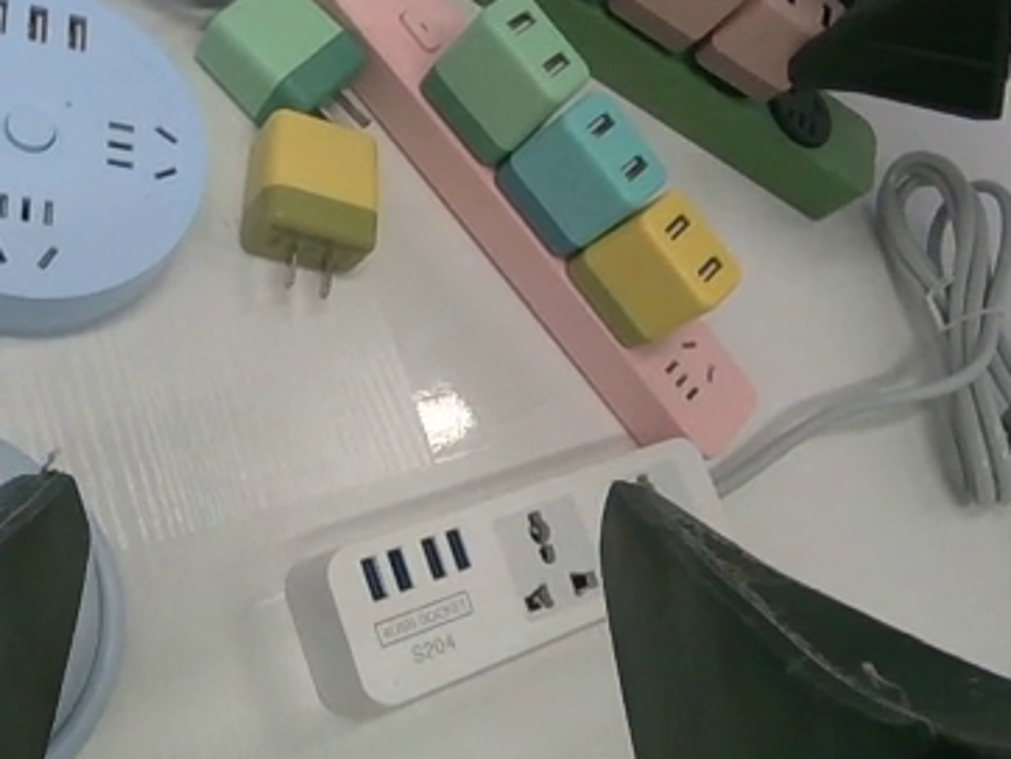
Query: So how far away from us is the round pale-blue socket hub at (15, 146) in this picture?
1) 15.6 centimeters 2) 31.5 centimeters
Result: 2)
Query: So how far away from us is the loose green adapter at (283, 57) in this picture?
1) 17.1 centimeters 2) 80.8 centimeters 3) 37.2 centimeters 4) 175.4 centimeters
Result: 3)
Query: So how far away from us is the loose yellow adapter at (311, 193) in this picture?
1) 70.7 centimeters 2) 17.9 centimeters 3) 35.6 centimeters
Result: 3)
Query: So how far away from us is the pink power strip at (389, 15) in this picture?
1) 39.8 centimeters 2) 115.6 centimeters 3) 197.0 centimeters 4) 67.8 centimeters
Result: 1)
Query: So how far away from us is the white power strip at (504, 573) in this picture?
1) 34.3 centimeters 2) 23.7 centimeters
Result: 1)
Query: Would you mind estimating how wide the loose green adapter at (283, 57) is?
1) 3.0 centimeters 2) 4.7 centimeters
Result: 2)
